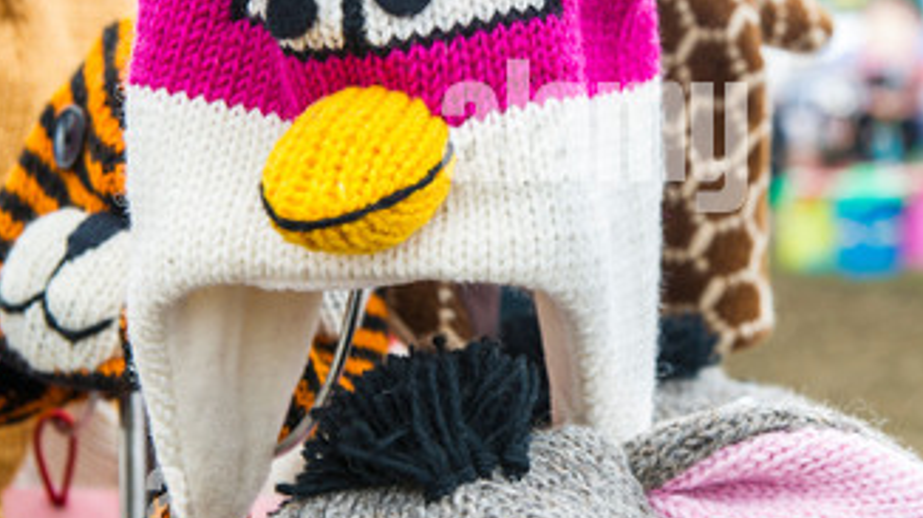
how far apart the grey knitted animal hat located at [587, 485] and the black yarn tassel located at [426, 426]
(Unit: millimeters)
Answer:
75 mm
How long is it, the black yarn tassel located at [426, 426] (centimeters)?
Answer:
11.9 cm
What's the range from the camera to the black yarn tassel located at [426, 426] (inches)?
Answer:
30.9 in
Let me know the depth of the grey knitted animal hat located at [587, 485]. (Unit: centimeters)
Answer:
79.9 cm
